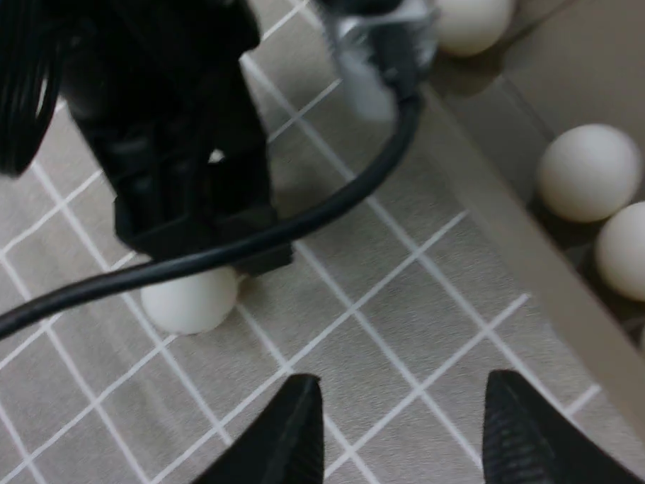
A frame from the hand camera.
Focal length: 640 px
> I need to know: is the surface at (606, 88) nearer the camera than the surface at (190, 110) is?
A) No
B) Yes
A
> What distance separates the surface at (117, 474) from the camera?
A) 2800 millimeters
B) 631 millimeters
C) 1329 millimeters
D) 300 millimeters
D
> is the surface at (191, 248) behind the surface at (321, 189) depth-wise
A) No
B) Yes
A
